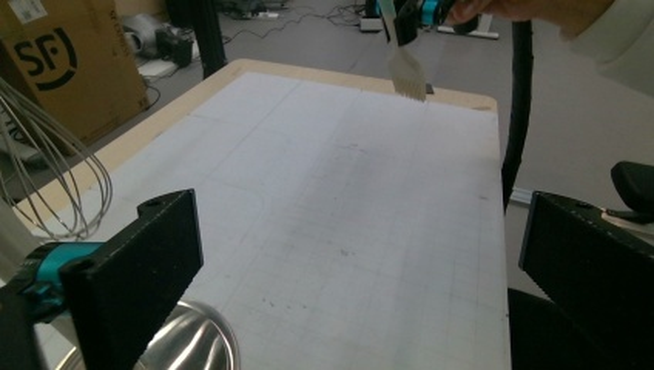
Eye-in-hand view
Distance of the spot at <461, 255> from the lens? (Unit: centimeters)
Roughly 35.5 centimeters from the viewpoint.

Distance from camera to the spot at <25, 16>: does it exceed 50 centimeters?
yes

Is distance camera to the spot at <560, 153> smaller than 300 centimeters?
yes

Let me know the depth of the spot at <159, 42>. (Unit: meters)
It's about 2.172 meters away.

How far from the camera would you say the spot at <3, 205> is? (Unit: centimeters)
The depth is 14.1 centimeters.

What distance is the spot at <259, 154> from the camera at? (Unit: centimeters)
The camera is 48.6 centimeters from the spot at <259, 154>.

